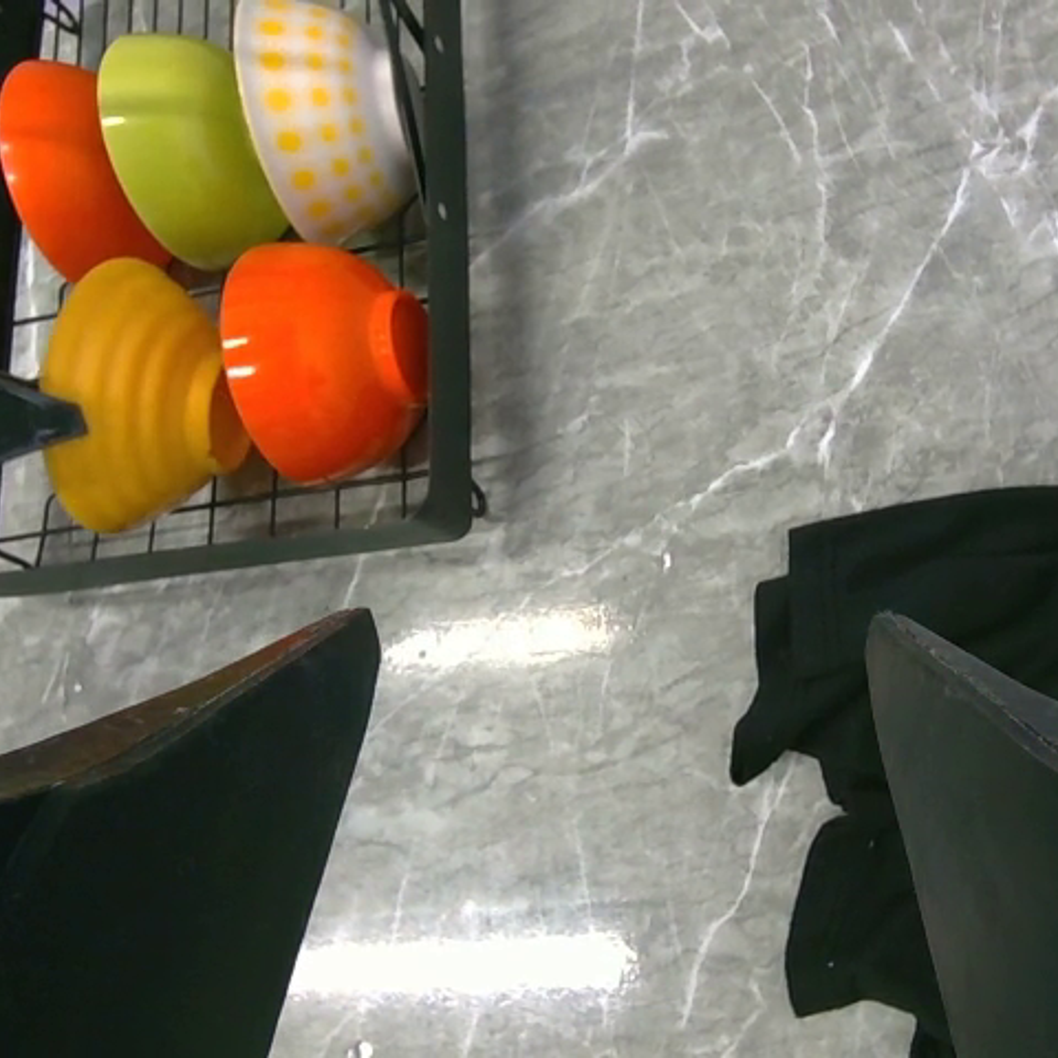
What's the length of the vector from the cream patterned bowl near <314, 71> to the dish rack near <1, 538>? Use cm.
30.9 centimetres.
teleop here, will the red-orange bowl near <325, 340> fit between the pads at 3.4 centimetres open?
No.
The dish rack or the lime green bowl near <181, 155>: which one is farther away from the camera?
The dish rack.
